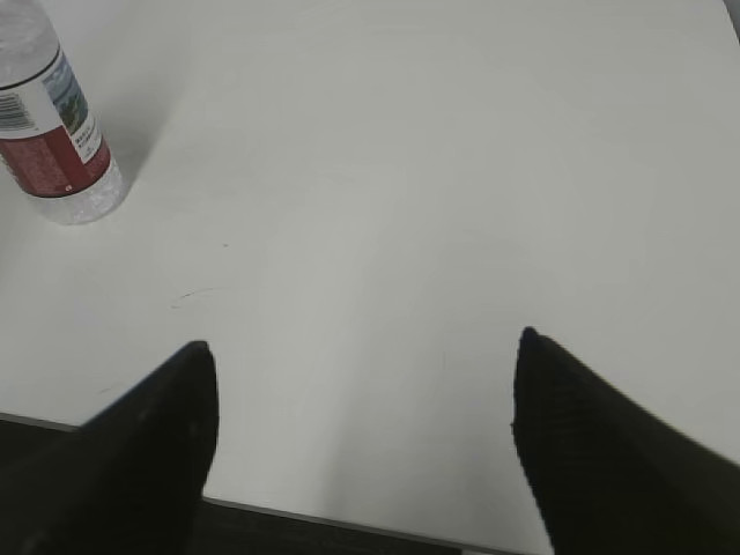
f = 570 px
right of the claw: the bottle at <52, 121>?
no
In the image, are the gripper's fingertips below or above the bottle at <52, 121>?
below
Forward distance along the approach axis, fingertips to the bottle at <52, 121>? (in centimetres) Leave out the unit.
25.3
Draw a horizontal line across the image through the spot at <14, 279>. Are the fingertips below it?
yes
